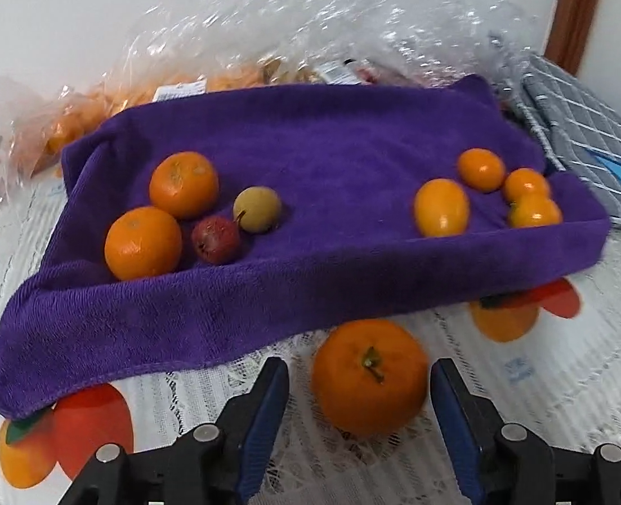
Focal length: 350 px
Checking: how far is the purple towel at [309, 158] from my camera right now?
The depth is 24.7 cm.
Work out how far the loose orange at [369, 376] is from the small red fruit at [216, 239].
10.0 cm or so.
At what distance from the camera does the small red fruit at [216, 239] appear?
Roughly 16.3 cm.
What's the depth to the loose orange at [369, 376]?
I'd estimate 10.0 cm.
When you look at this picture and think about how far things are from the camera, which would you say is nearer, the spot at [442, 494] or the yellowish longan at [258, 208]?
the spot at [442, 494]
